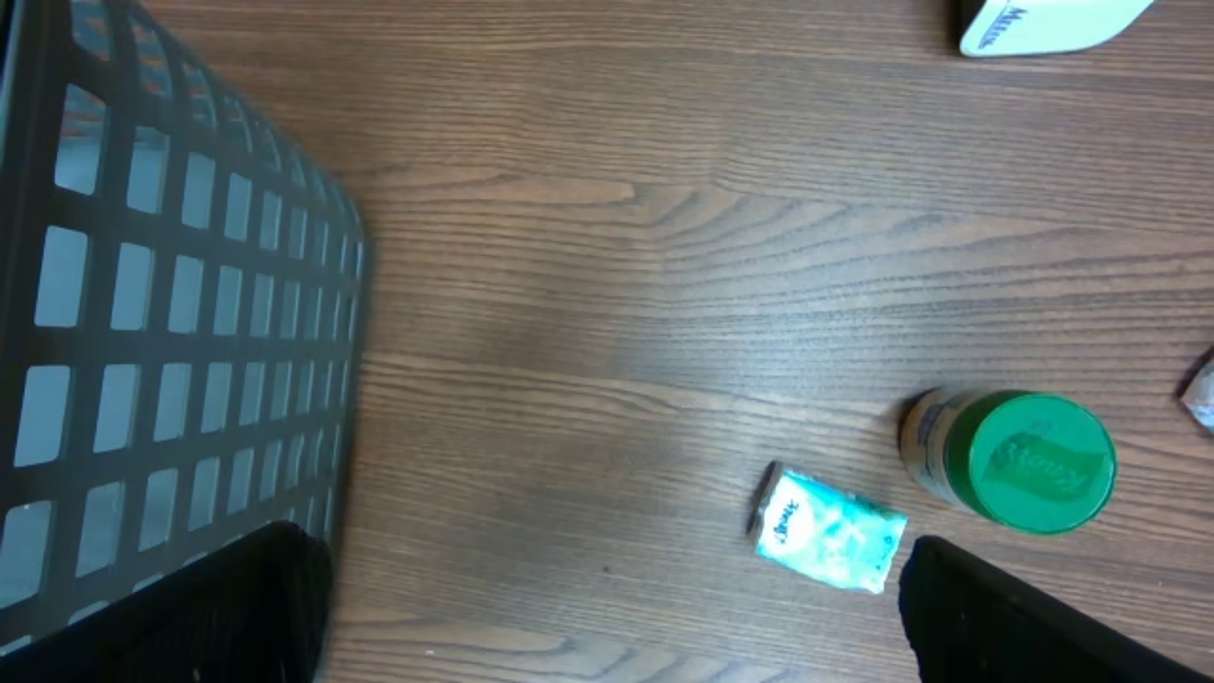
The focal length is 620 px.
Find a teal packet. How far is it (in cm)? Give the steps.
Pixel: (824, 532)
Endpoints: (759, 505), (892, 561)
Size in pixels = sqrt((892 - 759)^2 + (561 - 505)^2) = 144 px
Real size: about 7.7 cm
Depth = focal length * real size / size in pixels = 620 * 7.7 / 144 = 33.2 cm
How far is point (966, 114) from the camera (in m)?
0.371
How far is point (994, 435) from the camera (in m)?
0.284
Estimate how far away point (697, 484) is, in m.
0.377
